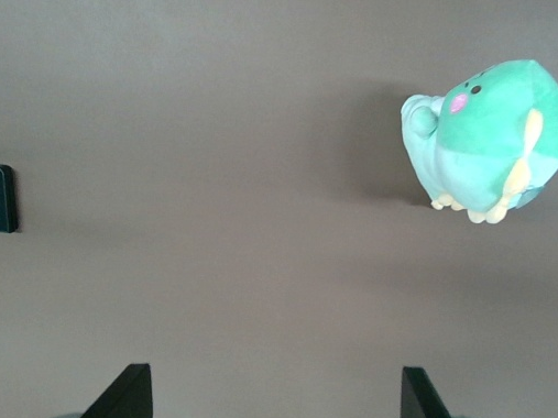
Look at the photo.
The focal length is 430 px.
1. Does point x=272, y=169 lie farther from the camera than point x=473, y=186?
yes
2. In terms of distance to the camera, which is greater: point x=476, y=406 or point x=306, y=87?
point x=476, y=406
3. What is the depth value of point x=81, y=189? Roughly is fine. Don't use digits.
fifty-four centimetres
